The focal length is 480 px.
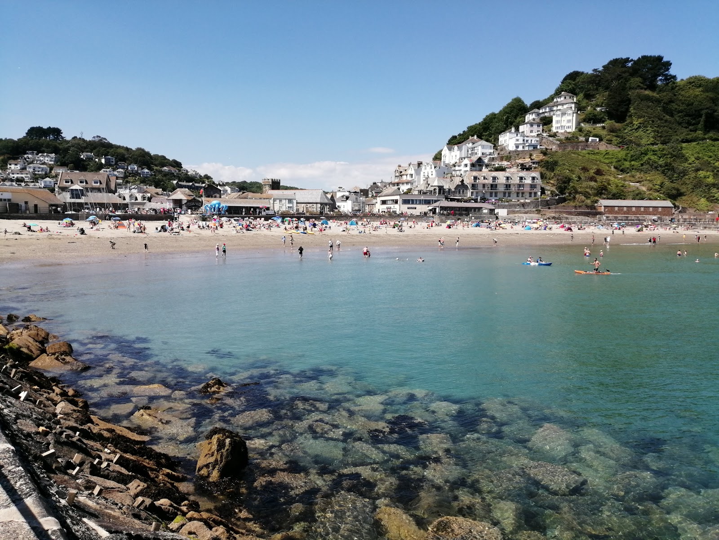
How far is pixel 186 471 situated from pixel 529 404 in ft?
30.7

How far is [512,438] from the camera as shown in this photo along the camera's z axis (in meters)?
11.6

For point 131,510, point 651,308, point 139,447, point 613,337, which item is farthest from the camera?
point 651,308

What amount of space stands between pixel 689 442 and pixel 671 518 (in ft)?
12.0

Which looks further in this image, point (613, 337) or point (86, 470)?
point (613, 337)

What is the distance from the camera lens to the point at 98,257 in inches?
1833

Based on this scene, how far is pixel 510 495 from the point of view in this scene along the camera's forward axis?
9258 mm

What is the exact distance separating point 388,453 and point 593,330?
15.6m

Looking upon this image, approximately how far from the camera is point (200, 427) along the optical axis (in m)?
11.8

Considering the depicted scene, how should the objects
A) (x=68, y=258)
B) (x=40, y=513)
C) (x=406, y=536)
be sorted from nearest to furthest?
(x=40, y=513) → (x=406, y=536) → (x=68, y=258)

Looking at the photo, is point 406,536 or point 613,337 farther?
point 613,337

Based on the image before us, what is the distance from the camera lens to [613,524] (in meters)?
8.45

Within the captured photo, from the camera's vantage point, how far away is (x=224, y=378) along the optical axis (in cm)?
1571

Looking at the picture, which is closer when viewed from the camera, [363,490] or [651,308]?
[363,490]

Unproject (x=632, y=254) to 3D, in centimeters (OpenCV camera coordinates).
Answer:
(3303, -188, 5769)

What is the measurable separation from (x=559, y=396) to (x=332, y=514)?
872 centimetres

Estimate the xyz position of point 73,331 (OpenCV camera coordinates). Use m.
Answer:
(-12.72, 2.74, 21.17)

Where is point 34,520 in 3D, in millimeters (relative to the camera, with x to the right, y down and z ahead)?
(-3123, 2406, 4586)

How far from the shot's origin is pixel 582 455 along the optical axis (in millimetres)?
10867

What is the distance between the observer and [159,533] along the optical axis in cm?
555

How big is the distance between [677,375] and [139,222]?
71.5 meters

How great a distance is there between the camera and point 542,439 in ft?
37.9

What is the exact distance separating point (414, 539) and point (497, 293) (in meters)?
25.8
